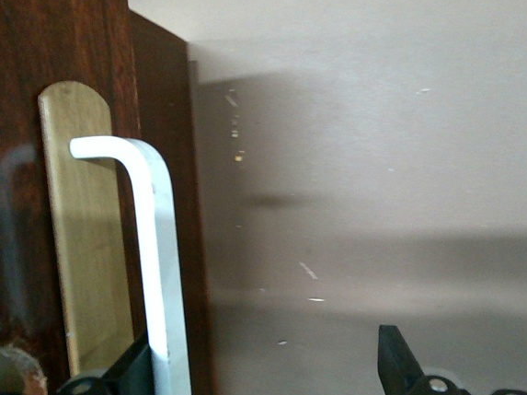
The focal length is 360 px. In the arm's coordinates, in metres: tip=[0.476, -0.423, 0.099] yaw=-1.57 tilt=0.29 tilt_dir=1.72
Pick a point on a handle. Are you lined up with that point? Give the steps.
Handle: pixel (157, 279)
Going straight down, the gripper lands at: (324, 264)
Gap right in the picture: about -0.025 m
Gap up in the picture: about 0.040 m, ignoring height (the point only appears below the landing spot because of the viewpoint)
Picture right, in the arm's axes = (cos(yaw), sin(yaw)) = (cos(-1.57), sin(-1.57)) = (0.001, -1.000)
Picture up, in the arm's axes = (-sin(yaw), cos(yaw)) = (1.000, 0.001)
Move = gap right * picture right + gap up * picture up = -0.025 * (0.001, -1.000) + 0.040 * (1.000, 0.001) = (0.040, 0.025) m
Goal = tip + move = (0.476, -0.423) + (0.040, 0.025) = (0.516, -0.398) m
Distance to move = sqrt(0.040^2 + 0.025^2) = 0.047 m
Lined up (within 0.02 m)? 0.047 >= 0.02, so no
